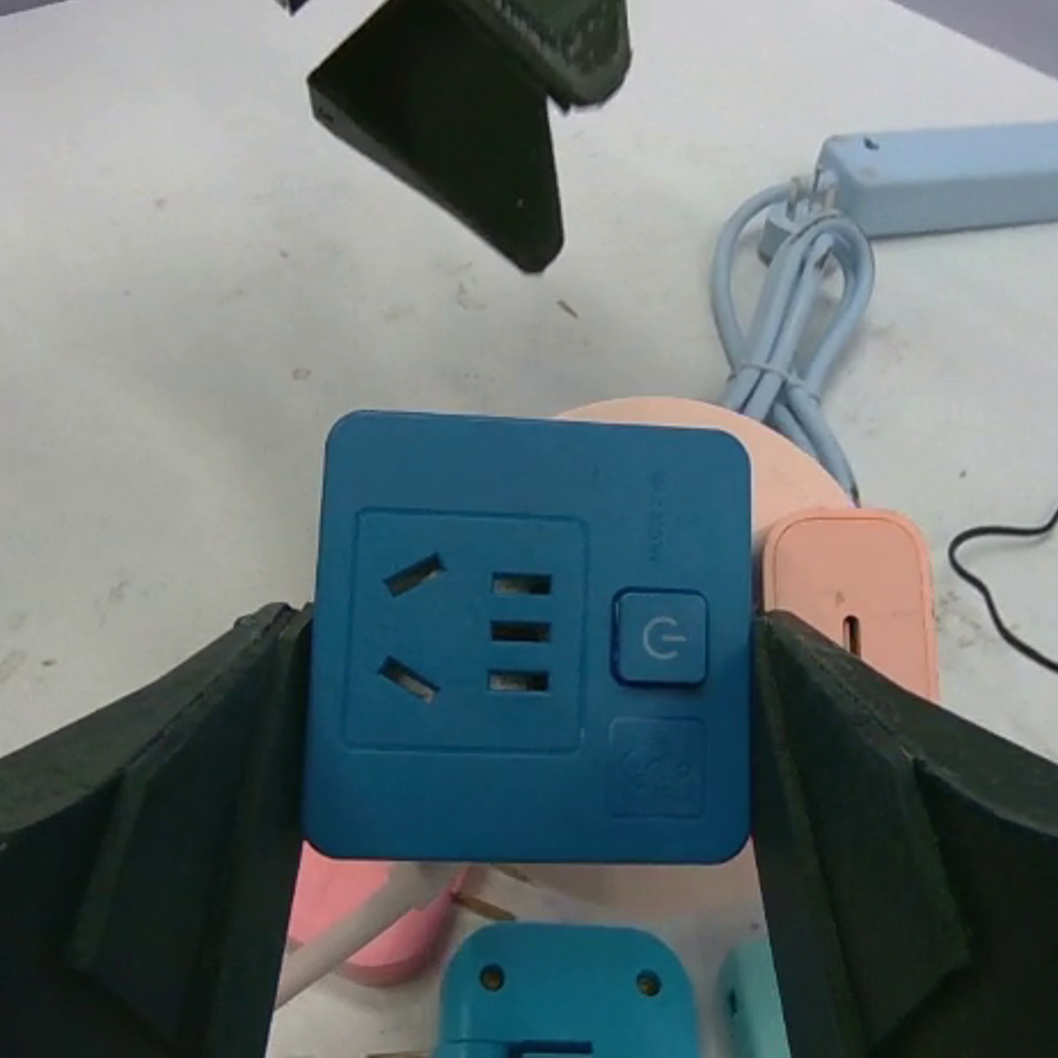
<question>Suppose something hits the blue socket cube @ (x=500, y=557) on the side next to the pink reel. Does the blue socket cube @ (x=500, y=557) move right or left in the image?</question>
<answer>Left</answer>
<question>Between the blue socket cube @ (x=500, y=557) and the pink reel, which has the larger pixel column number, counting from the image's left edge: the blue socket cube @ (x=500, y=557) or the pink reel?</question>
<answer>The pink reel</answer>
<question>Suppose both were swapped for identical balls at the same spots. Which ball would appear larger, the teal cubes or the blue socket cube @ (x=500, y=557)?</question>
<answer>The blue socket cube</answer>
<question>If you slide a card upward over the picture from the bottom, which of the teal cubes or the blue socket cube @ (x=500, y=557) disappears sooner?</question>
<answer>The teal cubes</answer>
